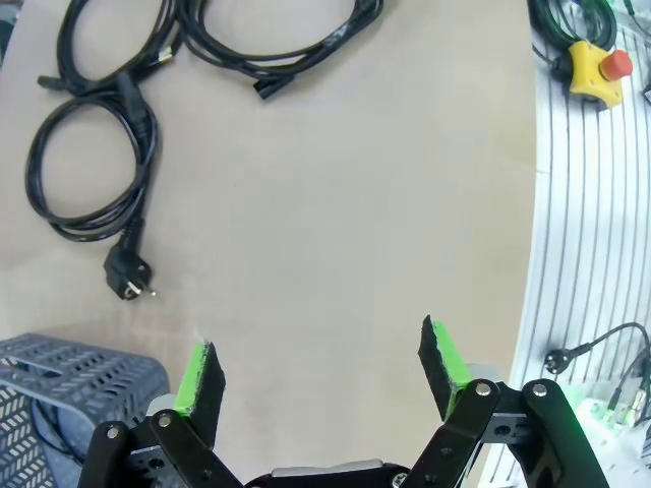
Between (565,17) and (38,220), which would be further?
(565,17)

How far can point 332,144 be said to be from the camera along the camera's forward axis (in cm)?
28.3

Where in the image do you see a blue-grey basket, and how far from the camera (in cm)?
(61,376), 21.9 cm

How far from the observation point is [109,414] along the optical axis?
197 millimetres

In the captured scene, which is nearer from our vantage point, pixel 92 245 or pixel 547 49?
pixel 92 245

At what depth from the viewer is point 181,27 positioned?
26.5 centimetres

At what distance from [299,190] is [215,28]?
0.556 ft

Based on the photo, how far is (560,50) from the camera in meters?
0.398

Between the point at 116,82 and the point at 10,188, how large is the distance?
179 mm

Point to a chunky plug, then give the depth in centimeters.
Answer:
[126, 270], 26.6 centimeters

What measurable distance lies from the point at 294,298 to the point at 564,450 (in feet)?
0.794

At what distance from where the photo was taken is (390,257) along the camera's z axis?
28.9 centimetres

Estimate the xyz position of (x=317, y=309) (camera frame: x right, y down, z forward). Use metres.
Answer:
(-0.007, 0.048, 0.293)

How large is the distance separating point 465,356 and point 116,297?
0.314 m

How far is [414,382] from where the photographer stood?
296mm

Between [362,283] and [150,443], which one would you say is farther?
[362,283]

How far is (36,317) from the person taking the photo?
30.1 cm

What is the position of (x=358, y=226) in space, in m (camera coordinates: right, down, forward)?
(0.025, -0.018, 0.288)

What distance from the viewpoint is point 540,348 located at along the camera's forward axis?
44.2 centimetres

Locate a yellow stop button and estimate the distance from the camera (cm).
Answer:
[595, 71], 35.3 cm
